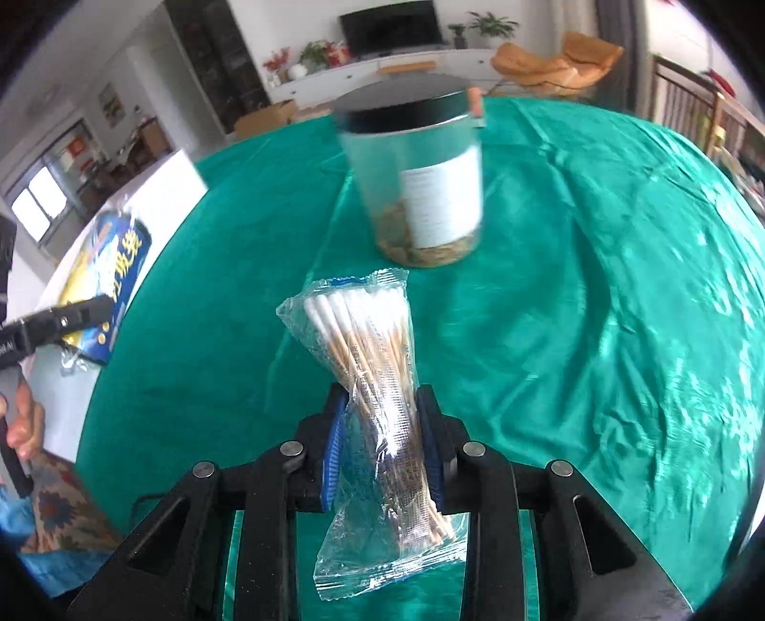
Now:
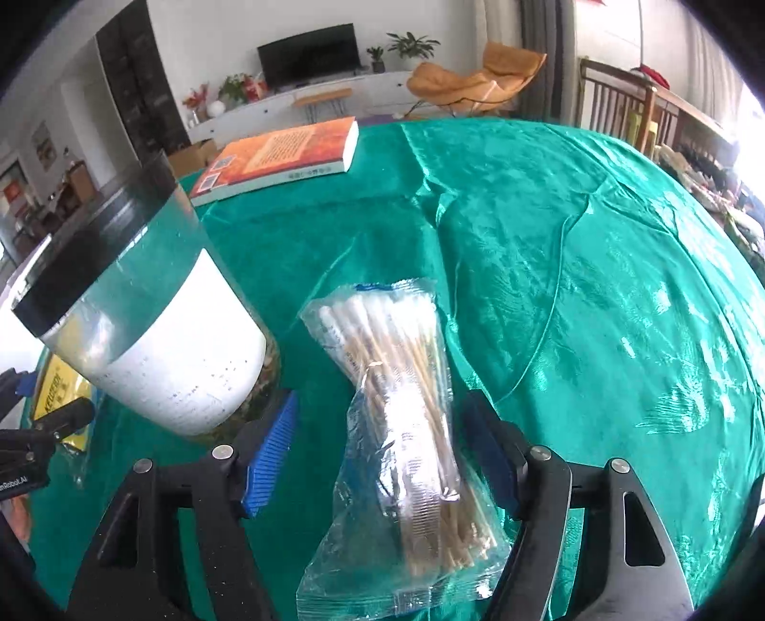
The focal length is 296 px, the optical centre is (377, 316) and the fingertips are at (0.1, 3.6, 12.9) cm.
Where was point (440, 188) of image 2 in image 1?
[555, 147]
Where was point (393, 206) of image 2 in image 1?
[528, 153]
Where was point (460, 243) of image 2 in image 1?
[577, 180]
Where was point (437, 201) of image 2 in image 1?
[555, 155]
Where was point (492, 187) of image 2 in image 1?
[588, 152]
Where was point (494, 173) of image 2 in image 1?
[589, 144]
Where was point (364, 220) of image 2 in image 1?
[511, 158]
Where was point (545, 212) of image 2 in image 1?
[625, 174]
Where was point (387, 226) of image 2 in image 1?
[527, 164]
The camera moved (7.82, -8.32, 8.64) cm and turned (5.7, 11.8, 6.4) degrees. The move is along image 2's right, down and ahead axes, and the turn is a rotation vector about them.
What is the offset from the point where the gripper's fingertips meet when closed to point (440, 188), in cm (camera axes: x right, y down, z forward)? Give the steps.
In image 1: (555, 147)
Lens distortion: too large to triangulate
Depth ≈ 23.7 cm
Right of the camera ≈ 5.5 cm
Down from the camera ≈ -11.2 cm
From the fingertips = (right, down, depth) − fingertips = (5.5, -11.2, 23.7) − (0.1, 3.6, 12.9) = (5.4, -14.8, 10.8) cm
Would closing now pinch that exact spot? no
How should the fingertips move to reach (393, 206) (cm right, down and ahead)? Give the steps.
In image 1: (528, 153)
Lens distortion: too large to triangulate
Depth ≈ 22.7 cm
Right of the camera ≈ 1.2 cm
Down from the camera ≈ -8.9 cm
From the fingertips = (right, down, depth) − fingertips = (1.2, -8.9, 22.7) − (0.1, 3.6, 12.9) = (1.1, -12.5, 9.8) cm
Would closing now pinch that exact spot? no
